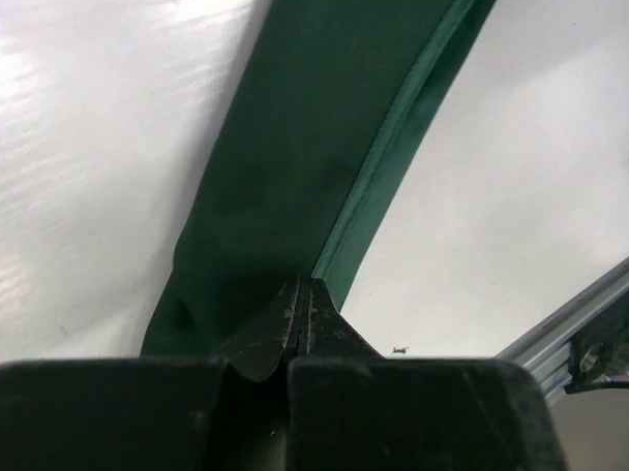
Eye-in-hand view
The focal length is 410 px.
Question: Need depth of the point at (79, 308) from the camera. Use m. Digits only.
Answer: 0.154

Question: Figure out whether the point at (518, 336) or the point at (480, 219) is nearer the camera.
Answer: point at (480, 219)

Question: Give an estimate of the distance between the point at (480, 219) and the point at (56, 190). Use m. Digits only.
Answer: 0.219

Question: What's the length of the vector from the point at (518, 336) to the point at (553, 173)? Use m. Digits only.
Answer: 0.134

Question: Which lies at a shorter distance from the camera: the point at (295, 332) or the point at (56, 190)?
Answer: point at (295, 332)

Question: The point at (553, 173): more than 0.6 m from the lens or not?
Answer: No

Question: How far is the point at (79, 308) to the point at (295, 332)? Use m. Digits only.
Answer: 0.106

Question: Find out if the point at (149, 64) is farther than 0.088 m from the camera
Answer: Yes

